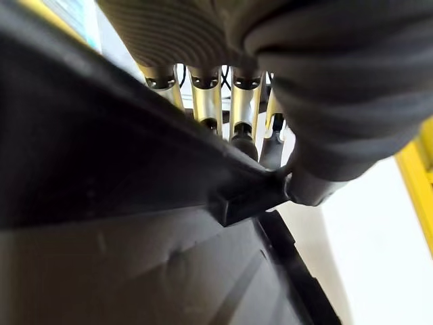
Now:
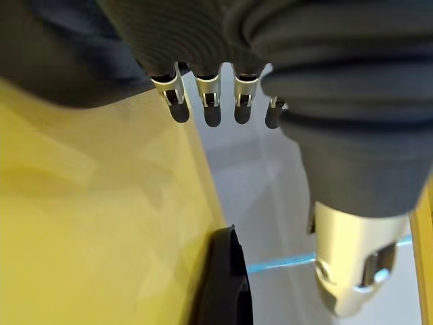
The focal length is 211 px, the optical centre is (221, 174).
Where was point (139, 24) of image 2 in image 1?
on the gripper
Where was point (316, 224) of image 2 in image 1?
on the gripper
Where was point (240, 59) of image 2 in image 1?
on the gripper
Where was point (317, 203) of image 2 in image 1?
on the gripper
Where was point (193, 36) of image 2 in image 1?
on the gripper
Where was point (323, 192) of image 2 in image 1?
on the gripper
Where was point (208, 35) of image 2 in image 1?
on the gripper
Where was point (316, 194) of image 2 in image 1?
on the gripper
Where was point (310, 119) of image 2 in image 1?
on the gripper
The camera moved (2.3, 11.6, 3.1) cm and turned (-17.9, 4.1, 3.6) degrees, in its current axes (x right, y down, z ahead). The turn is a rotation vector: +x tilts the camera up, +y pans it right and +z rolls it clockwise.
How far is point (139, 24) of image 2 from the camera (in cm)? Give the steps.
Same point in image 1: it moves with the camera, so can't triangulate
Depth: about 6.8 cm
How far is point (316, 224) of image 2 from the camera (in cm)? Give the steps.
Same point in image 1: it moves with the camera, so can't triangulate
Depth: about 7.5 cm
